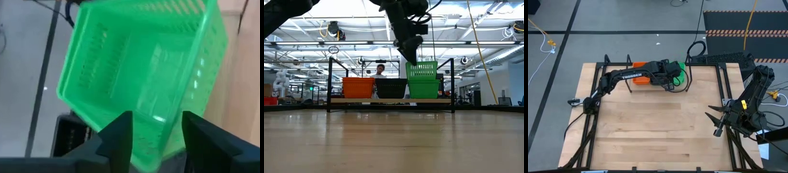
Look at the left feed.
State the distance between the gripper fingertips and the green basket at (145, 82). About 117 millimetres.
